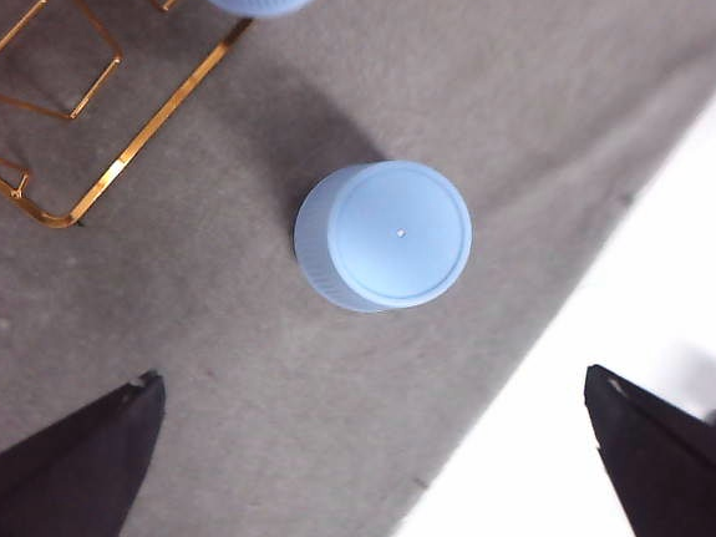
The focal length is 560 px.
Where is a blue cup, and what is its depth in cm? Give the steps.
Pixel: (382, 228)
Edge pixels: (373, 164), (393, 308)
Apparent size = √((393 - 373)² + (308 - 164)²) = 145 px
Physical size ≈ 5.6 cm
Depth = focal length × physical size / apparent size = 560 × 5.6 / 145 = 21.6 cm
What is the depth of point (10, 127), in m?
0.32
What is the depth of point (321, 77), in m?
0.34
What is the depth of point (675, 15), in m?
0.37
